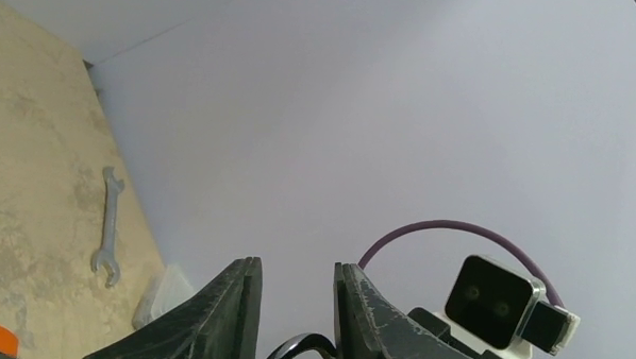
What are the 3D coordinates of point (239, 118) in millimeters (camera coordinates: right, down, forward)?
(-143, -111, 841)

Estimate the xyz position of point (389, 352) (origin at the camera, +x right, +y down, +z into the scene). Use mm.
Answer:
(12, 29, 75)

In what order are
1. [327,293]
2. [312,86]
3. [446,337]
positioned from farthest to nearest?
[312,86]
[327,293]
[446,337]

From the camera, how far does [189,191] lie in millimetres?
833

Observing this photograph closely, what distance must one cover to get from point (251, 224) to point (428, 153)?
33.4cm

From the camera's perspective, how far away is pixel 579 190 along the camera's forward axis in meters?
0.757

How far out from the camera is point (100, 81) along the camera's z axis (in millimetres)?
881

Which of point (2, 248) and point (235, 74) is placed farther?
point (235, 74)

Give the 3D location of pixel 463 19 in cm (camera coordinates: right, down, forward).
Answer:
(25.8, -28.5, 82.0)

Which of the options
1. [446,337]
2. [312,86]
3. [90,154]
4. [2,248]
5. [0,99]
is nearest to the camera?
[446,337]

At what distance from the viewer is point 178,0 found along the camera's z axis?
814 millimetres

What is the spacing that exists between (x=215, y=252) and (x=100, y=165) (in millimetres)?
241

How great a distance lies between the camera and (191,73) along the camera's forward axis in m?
0.863

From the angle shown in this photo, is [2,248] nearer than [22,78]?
Yes

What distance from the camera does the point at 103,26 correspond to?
79.2cm

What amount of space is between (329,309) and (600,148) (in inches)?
21.03

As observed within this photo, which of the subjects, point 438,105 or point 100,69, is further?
point 100,69

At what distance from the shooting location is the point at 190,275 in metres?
0.813

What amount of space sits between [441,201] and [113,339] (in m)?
0.541

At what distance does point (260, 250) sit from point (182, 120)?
28.2 cm

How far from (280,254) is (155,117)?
34.8 centimetres

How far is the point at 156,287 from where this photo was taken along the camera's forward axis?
66.1 centimetres

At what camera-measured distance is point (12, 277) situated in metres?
0.439
